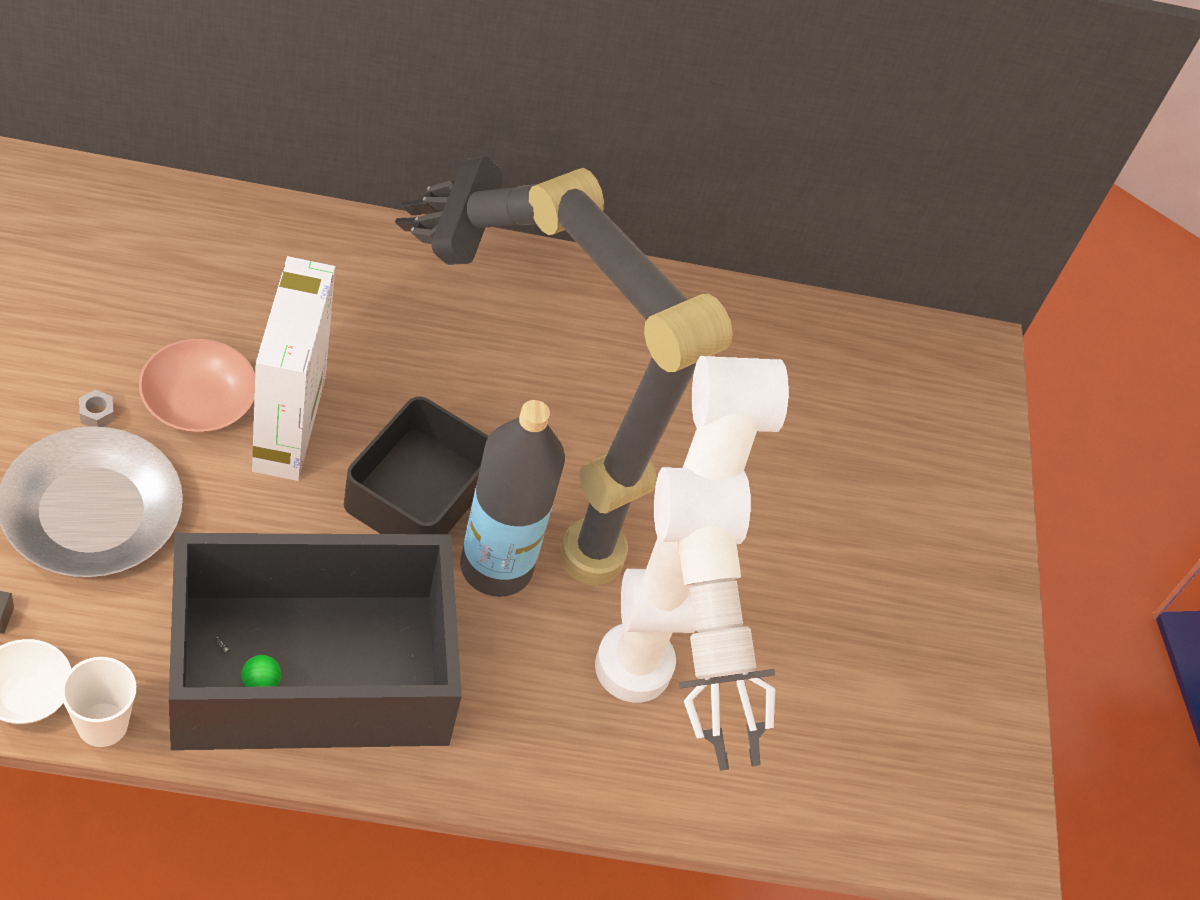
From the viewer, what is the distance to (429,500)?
2165 millimetres

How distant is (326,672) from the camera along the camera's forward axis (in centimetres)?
201.1

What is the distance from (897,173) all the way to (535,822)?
0.94m

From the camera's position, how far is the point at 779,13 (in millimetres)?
2099

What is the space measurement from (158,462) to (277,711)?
1.277ft

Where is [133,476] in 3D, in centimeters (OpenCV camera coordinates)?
(-54.6, 3.1, 210.8)

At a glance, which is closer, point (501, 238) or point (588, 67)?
point (588, 67)

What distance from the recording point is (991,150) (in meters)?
2.25

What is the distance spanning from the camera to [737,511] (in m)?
1.62

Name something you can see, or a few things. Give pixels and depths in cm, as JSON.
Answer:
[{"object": "bowl", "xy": [30, 680], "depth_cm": 194.3}, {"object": "box", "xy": [292, 368], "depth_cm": 197.7}]

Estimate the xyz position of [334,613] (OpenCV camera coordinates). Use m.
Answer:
(-0.303, 0.187, 2.055)

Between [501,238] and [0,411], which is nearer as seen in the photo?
[0,411]

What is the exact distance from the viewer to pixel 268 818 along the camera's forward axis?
2704 millimetres

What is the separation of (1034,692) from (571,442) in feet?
2.10

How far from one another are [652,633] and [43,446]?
29.28 inches

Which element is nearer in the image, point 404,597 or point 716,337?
point 716,337

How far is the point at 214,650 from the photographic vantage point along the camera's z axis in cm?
200.2

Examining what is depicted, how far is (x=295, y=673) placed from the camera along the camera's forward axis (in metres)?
2.00
